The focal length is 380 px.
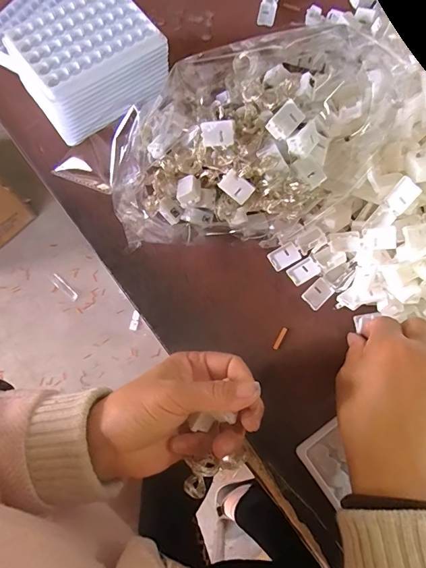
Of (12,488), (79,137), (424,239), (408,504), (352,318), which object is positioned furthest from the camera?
(79,137)

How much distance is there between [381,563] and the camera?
0.21 metres

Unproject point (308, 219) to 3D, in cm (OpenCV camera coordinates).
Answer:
(9.1, -6.1, 36.0)

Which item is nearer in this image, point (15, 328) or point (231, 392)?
point (231, 392)

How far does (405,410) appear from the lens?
0.24 m

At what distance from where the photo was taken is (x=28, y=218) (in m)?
1.13

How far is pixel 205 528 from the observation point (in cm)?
94.3

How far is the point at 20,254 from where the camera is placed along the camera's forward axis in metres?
1.12

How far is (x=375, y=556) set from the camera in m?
0.21

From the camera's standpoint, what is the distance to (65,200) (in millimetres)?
387

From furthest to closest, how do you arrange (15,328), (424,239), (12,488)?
(15,328)
(424,239)
(12,488)

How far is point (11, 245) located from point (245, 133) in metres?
1.03

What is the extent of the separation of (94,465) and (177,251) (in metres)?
0.20

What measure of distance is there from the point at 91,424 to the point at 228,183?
0.22 metres

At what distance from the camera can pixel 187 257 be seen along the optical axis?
1.218 feet

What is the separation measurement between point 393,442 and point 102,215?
31.5 centimetres

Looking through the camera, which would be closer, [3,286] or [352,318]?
[352,318]

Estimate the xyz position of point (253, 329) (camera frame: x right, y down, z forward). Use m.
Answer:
(0.038, 0.043, 0.355)

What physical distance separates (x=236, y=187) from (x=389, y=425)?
0.696 feet

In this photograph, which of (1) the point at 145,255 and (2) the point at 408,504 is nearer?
(2) the point at 408,504

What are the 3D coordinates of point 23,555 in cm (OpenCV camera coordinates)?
(-10.4, 14.8, 20.8)

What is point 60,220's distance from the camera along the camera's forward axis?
1.16 metres

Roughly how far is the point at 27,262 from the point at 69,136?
0.84 metres
